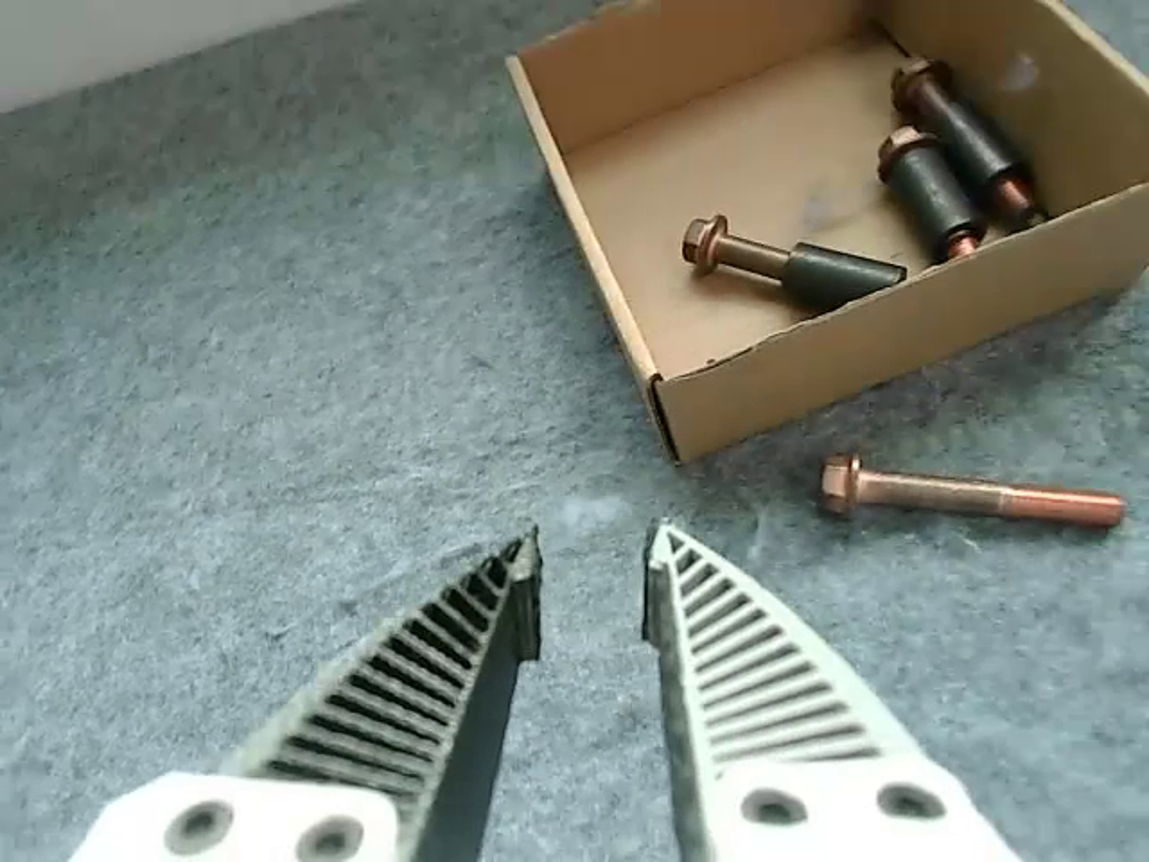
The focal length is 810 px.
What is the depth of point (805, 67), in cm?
31.4
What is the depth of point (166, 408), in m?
0.32
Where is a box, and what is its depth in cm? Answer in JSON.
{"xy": [898, 343], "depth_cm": 22.9}
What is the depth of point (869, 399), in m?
0.25
